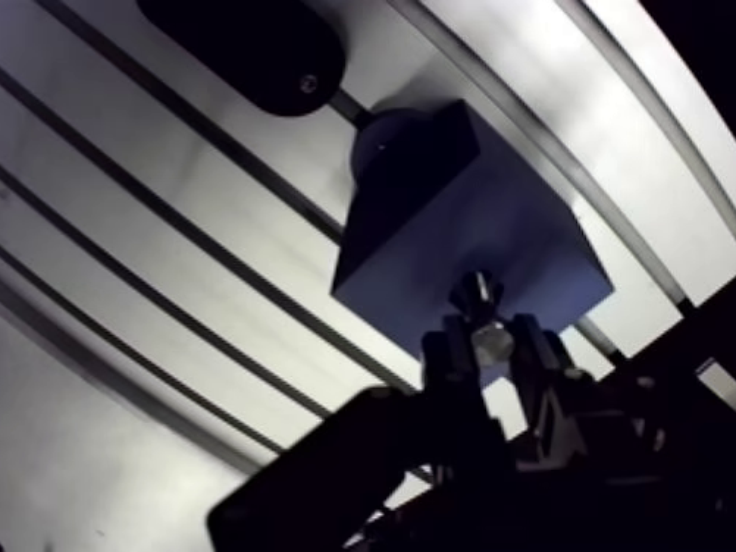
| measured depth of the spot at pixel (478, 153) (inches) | 6.8 |
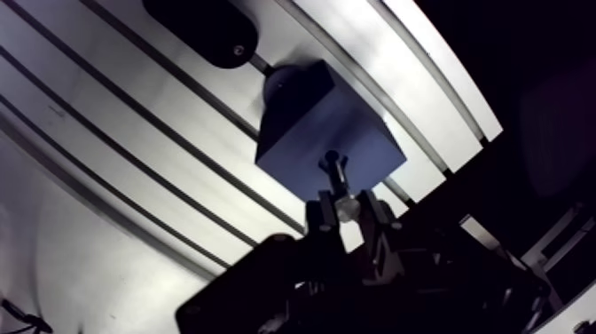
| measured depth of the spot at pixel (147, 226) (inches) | 13.9 |
